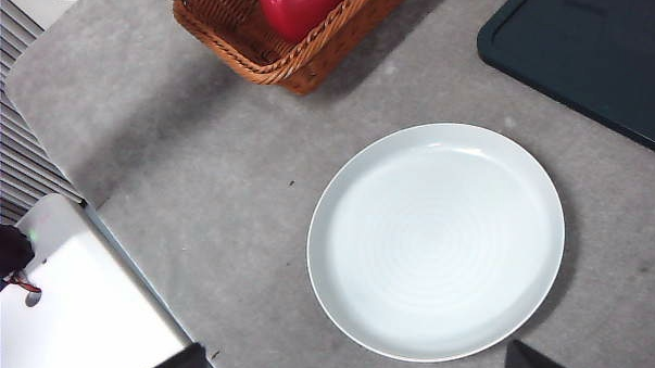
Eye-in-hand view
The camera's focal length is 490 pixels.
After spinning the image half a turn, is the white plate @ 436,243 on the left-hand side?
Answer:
yes
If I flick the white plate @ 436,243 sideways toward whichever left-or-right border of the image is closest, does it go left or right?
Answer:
right
